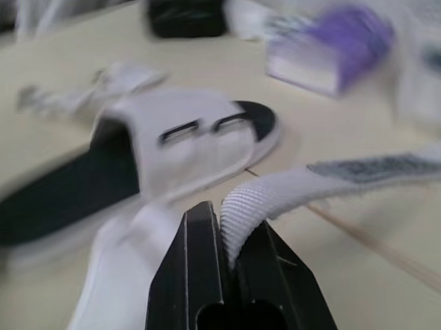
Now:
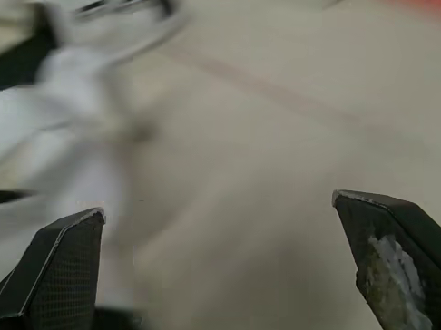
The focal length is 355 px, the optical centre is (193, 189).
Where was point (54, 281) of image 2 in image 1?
on the gripper
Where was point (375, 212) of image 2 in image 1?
on the gripper
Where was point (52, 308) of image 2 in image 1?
on the gripper
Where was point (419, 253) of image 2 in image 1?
on the gripper
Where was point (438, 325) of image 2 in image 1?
on the gripper
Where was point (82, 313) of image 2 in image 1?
on the gripper
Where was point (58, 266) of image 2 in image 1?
on the gripper
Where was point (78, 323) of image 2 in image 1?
on the gripper
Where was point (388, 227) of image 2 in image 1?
on the gripper
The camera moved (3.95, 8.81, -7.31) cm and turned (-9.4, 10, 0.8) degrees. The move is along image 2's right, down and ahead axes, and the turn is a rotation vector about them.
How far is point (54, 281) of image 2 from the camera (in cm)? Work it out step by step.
Same point in image 1: it moves with the camera, so can't triangulate
Depth ≈ 6.8 cm
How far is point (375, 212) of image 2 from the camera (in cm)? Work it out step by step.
Same point in image 1: it moves with the camera, so can't triangulate
Depth ≈ 8.0 cm
